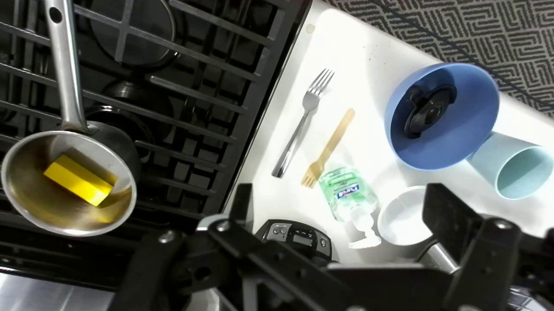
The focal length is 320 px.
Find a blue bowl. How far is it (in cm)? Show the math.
Pixel: (465, 116)
Edges: (388, 141), (496, 87)
Size in the image = √((496 - 388)² + (141 - 87)²) = 121 px
Actual size ≈ 18.2 cm
Distance = focal length × actual size / size in the image = 320 × 18.2 / 121 = 48.1 cm
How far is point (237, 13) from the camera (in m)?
0.447
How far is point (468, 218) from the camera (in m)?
0.125
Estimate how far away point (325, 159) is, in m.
0.554
